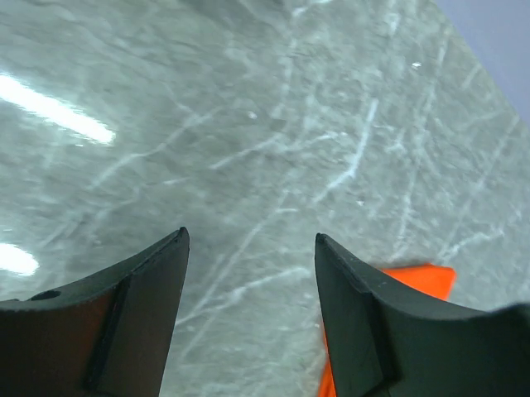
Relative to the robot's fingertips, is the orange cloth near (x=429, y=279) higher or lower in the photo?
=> lower
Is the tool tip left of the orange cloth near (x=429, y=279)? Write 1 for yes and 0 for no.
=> 1
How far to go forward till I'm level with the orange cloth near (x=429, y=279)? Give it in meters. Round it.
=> 0.12 m
